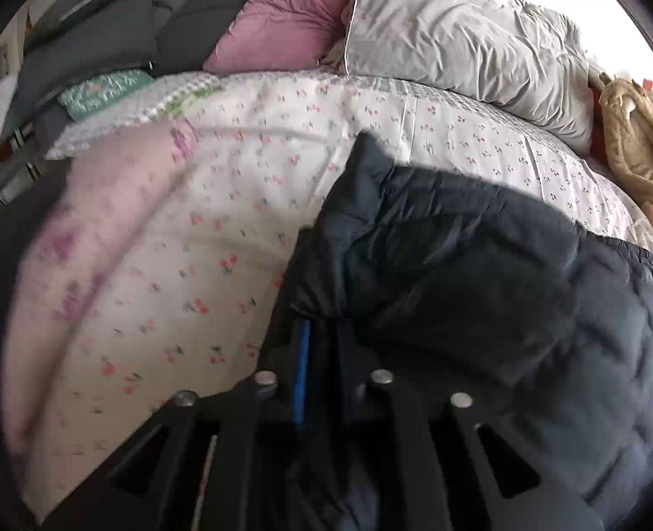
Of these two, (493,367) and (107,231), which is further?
(107,231)

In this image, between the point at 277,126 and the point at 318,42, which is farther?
the point at 318,42

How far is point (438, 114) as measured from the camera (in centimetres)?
27.9

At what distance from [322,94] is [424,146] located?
0.162 metres

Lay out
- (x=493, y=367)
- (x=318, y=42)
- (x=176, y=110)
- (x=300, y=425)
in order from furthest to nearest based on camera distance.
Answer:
(x=318, y=42), (x=176, y=110), (x=493, y=367), (x=300, y=425)

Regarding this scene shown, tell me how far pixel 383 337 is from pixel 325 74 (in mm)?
559

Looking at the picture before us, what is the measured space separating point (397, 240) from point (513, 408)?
12.5 cm

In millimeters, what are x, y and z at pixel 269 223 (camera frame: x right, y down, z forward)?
(-45, -33, 204)

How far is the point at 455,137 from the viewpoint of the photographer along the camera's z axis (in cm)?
25.7

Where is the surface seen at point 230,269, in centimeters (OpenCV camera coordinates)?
(-6.7, 0.2, 17.6)

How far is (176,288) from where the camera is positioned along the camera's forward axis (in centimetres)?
16.5

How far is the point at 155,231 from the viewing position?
19.6 cm

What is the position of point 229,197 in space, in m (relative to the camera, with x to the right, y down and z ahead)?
(-0.088, -0.062, 0.223)

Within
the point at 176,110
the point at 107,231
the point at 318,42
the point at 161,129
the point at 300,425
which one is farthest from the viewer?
the point at 318,42

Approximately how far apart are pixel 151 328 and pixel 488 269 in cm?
22.7

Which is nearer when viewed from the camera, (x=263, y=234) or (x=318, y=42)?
(x=263, y=234)

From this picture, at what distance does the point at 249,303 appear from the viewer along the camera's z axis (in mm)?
162

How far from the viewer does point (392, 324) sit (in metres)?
0.131

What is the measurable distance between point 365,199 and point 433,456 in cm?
14.7

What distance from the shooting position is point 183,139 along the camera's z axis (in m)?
0.245

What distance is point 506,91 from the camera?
414 millimetres

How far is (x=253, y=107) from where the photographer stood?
0.292 m

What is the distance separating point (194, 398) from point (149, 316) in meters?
0.117
